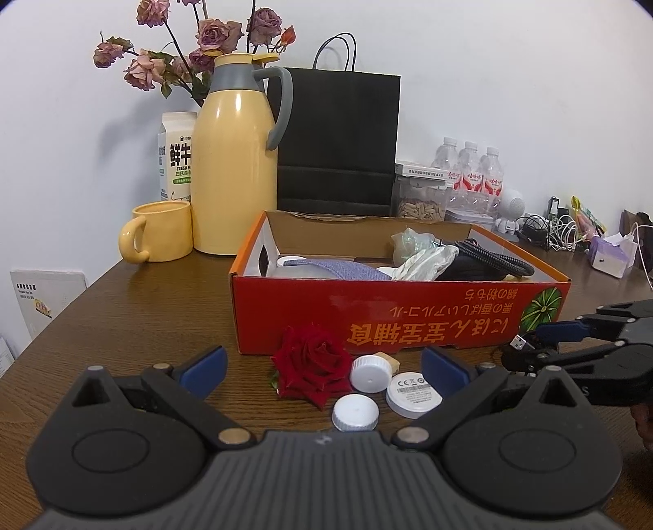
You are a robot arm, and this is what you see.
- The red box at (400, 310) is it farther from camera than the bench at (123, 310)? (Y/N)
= N
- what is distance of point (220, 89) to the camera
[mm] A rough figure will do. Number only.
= 373
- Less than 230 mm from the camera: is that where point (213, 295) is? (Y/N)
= N
